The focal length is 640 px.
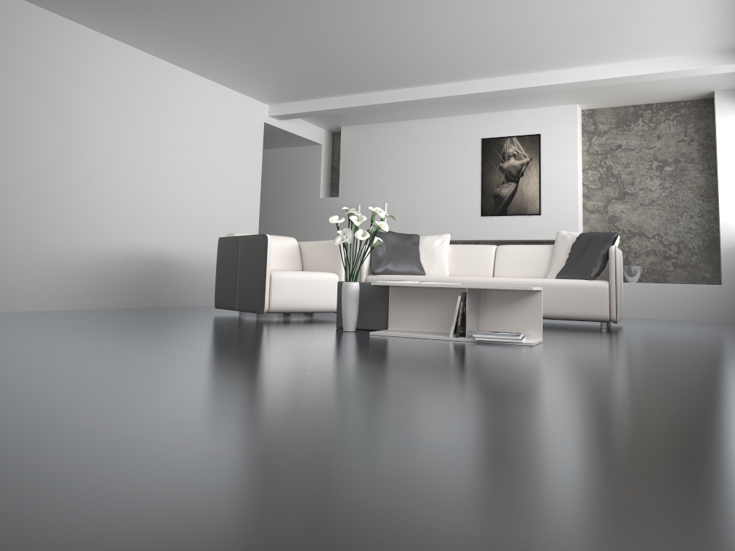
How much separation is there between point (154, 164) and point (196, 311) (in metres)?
1.58

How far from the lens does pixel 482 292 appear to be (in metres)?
3.91

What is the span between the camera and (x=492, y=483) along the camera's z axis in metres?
1.09

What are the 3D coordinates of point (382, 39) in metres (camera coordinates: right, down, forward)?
(0.14, -2.13, 5.59)

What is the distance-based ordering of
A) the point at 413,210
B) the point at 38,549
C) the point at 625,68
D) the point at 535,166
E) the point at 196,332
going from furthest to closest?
the point at 413,210, the point at 535,166, the point at 625,68, the point at 196,332, the point at 38,549

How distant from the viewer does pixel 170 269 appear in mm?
6561

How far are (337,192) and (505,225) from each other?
2639 millimetres

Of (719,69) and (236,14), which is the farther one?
(719,69)

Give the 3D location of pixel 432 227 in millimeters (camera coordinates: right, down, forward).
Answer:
(850, -629, 8300)

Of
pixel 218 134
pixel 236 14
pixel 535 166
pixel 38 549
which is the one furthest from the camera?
pixel 535 166

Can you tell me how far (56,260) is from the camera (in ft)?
17.7

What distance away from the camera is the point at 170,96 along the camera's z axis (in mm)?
6434

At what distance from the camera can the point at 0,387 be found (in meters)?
1.82

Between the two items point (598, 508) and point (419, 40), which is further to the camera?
point (419, 40)

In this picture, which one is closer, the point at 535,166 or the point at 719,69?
the point at 719,69

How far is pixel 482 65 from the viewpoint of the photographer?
6.21 meters

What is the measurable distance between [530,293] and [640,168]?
447 cm

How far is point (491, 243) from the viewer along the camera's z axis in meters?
8.23

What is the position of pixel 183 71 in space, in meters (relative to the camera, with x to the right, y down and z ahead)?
(-1.96, -2.16, 6.57)

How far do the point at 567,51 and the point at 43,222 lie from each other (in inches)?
191

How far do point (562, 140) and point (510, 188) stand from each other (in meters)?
0.84

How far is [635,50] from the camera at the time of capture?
567cm

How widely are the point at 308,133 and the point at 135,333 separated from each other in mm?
5717
